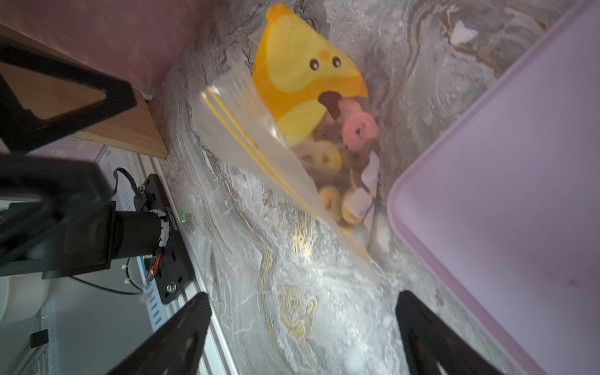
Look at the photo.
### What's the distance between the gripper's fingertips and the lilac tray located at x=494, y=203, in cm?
16.4 cm.

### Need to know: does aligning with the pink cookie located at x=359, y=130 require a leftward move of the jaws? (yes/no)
No.

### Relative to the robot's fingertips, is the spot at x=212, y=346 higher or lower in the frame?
Lower.

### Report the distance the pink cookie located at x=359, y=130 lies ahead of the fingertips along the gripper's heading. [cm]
10.8 cm.

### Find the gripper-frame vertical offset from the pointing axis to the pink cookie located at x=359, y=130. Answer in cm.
Up: 4.8 cm.

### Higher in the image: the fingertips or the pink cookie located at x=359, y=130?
The pink cookie located at x=359, y=130.

